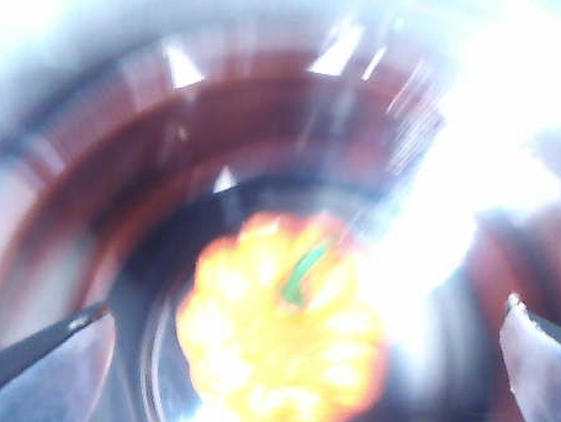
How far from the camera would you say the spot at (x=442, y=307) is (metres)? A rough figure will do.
0.26
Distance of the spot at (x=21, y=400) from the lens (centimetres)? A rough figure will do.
9
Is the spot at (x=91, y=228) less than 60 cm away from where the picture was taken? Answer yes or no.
yes
